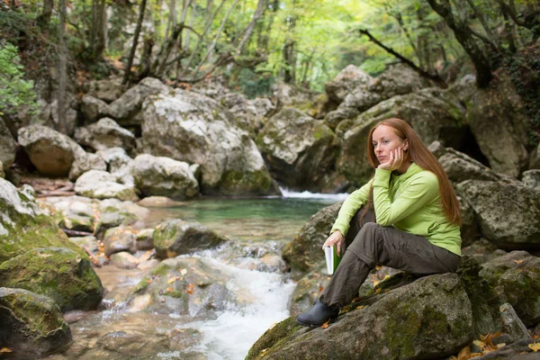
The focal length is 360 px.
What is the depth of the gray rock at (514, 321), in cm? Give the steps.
Edge pixels: (502, 303), (526, 339)
Real size ≈ 28.7 cm
Apparent size = √((526 - 502)² + (339 - 303)²) = 43 px
Distance = focal length · real size / apparent size = 360 · 28.7 / 43 = 240.3 cm
